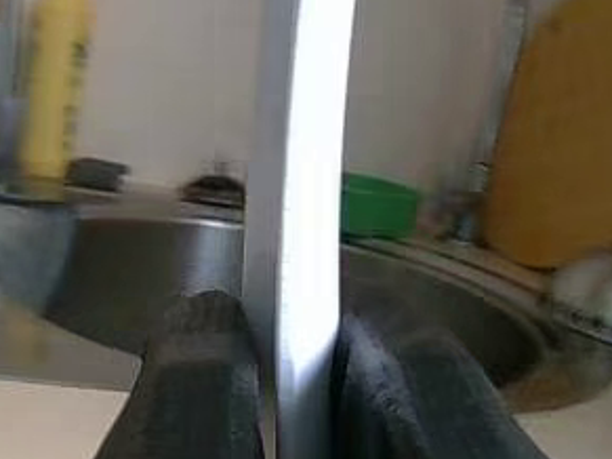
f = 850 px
### Estimate the distance from the camera to the point seen at 308,74. A rough figure will do. Write numbers in words.
eighty-three millimetres

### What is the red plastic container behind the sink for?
It's green, not red; its use isn't clear.

### Depth of the spot at 93,24 from the viewer? A rough figure will do. Write numbers in words.
eight hundred seventeen millimetres

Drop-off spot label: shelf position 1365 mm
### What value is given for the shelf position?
The shelf position is given as 1365 mm.

### Which is farther out, the spot at 411,106 or the spot at 318,245?
the spot at 411,106

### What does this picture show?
A blurry close view of a kitchen sink area, with dark gripper fingers around a pale upright object in front.

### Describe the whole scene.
A round metal basin is set into a light counter against a pale wall, with a yellow bottle-like item on the left and a large orange-brown rounded board on the right. A green item sits near the back edge, and dark gripper fingers and a bright upright strip fill the middle foreground. The image is blurred.

### Which one is less deep in the scene, the spot at 308,76 or the spot at 34,41?
the spot at 308,76

